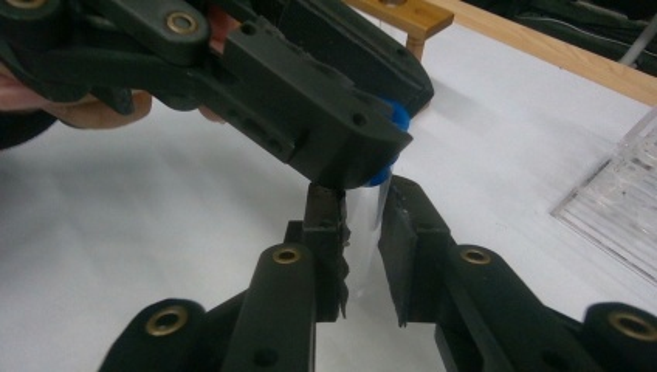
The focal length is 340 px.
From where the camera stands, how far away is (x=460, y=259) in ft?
0.226

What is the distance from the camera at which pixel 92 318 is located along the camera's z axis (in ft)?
0.639

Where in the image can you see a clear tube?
(364, 225)

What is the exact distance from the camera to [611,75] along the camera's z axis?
14.85 inches

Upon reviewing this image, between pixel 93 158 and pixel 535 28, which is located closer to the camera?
pixel 93 158

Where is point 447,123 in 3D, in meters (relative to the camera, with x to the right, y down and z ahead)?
(0.106, -0.055, 0.298)

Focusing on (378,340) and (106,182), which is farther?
(106,182)

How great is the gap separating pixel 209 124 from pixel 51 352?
0.191m

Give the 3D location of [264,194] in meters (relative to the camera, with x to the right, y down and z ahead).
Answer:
(-0.047, 0.007, 0.251)

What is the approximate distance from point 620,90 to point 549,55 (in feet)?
0.279

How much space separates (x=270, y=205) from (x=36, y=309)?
0.151m

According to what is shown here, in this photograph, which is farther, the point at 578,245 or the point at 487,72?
the point at 487,72

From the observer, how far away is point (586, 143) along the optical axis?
0.928ft

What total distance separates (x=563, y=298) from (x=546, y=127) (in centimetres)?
15.9

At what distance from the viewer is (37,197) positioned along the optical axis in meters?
0.249

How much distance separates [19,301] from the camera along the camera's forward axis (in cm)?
20.1

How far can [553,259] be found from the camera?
0.715 feet

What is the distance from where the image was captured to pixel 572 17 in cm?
165.1
